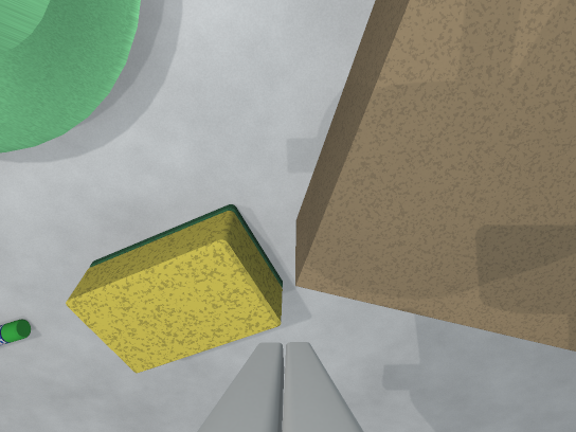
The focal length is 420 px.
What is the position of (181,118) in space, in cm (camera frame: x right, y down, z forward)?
(-5.2, -4.8, 21.0)

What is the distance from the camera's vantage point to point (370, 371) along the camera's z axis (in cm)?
30.7

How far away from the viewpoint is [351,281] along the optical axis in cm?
18.9

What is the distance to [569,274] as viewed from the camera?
7.27 inches

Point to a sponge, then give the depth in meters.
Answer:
[181,291], 0.220 meters

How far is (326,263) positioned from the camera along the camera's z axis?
18.4 cm

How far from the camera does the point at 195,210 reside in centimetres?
23.8

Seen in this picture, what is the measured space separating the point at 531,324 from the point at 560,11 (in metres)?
0.14

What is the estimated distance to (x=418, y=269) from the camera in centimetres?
18.5

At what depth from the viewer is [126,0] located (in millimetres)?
167

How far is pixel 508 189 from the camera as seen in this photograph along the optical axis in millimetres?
163

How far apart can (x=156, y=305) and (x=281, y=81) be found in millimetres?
132

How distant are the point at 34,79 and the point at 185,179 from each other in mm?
80

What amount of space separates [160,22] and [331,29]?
0.247ft

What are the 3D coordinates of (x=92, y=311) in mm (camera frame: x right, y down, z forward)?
(-105, 52, 229)

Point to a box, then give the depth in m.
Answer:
(484,155), 0.156 m
